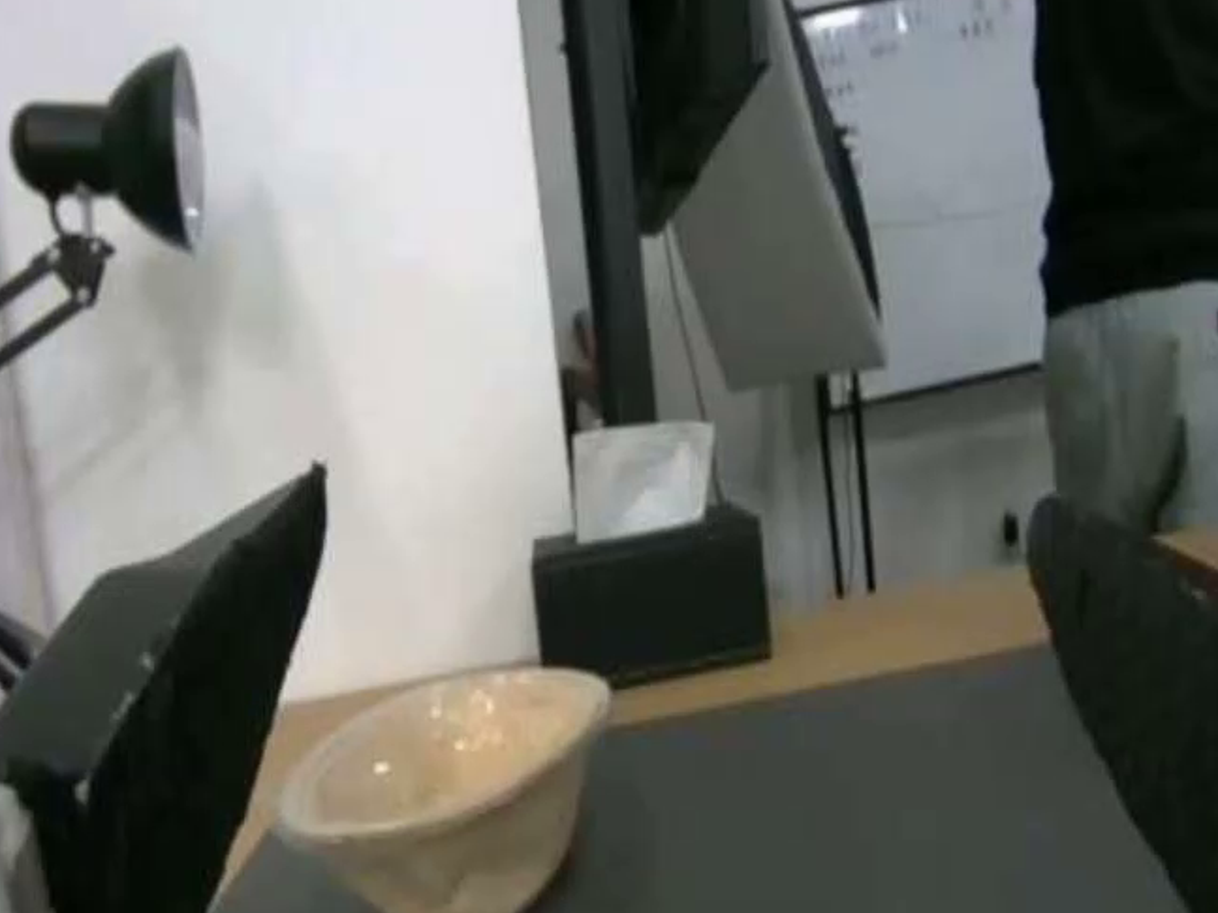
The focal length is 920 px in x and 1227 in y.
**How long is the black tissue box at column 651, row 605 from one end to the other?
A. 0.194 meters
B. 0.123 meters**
A

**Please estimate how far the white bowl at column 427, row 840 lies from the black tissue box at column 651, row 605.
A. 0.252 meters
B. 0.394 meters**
B

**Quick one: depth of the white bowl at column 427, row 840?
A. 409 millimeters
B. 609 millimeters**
A

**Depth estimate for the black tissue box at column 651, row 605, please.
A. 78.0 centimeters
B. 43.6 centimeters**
A

